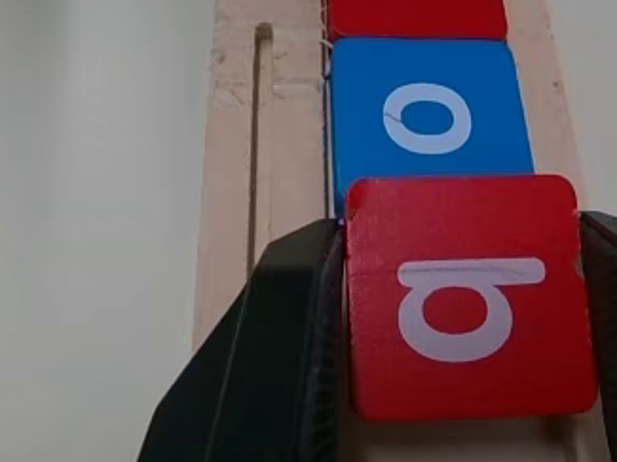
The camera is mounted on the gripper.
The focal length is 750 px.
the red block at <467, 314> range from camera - 9 centimetres
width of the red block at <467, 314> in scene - 3 centimetres
